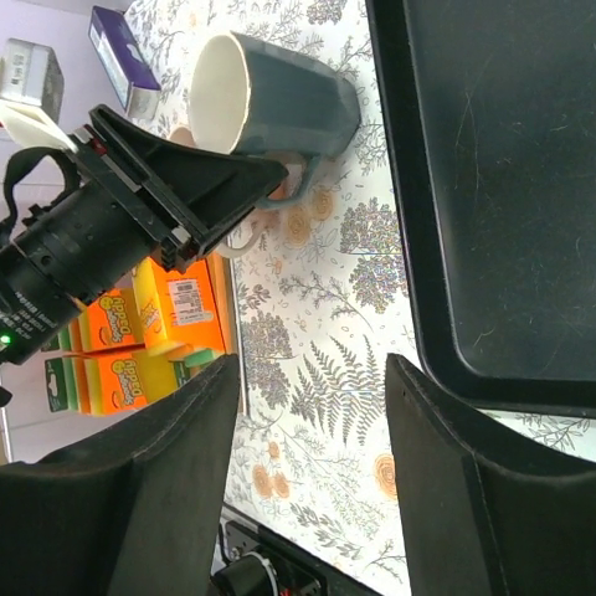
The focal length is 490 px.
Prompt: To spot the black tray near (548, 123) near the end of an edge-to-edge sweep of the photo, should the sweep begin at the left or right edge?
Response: left

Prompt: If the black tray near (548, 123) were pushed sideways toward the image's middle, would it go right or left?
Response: left

